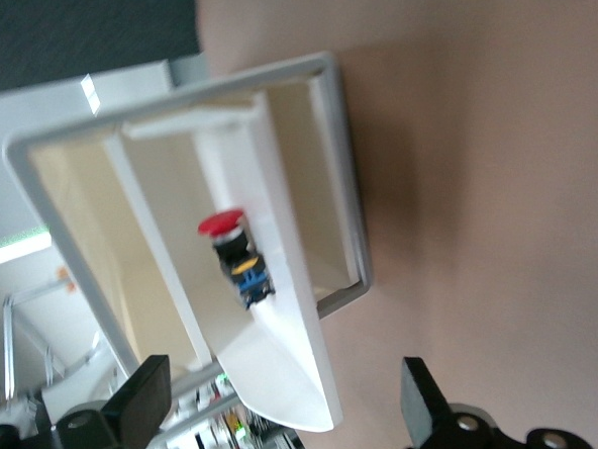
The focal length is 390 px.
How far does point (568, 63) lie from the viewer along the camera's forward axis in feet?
0.685

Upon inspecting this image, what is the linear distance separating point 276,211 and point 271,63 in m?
0.359

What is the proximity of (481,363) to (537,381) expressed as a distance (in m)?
0.059

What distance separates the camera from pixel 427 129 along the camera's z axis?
1.044 feet

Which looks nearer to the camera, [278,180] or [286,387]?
[278,180]

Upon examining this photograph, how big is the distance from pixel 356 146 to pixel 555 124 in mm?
216

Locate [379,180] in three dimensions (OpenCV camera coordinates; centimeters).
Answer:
(8.4, -4.6, 40.6)

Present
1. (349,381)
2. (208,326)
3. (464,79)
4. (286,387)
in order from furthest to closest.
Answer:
(349,381)
(208,326)
(286,387)
(464,79)

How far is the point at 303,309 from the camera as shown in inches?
10.40

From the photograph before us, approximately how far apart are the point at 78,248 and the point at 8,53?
0.578 m

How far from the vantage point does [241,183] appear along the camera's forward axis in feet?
0.935

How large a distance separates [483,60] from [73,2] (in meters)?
0.743

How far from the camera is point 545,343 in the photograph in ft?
0.948

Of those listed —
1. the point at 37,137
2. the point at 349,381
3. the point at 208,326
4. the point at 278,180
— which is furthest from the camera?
the point at 349,381

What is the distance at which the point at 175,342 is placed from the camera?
456 millimetres

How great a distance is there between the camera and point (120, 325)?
368 mm

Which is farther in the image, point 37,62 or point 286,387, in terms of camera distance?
point 37,62

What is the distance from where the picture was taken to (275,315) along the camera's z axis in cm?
37.8

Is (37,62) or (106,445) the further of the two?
(37,62)

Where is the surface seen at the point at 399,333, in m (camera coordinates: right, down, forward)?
(0.126, 0.136, 0.484)

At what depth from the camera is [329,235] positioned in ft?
1.638

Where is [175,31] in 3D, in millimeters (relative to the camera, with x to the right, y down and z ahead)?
(-243, -379, 778)
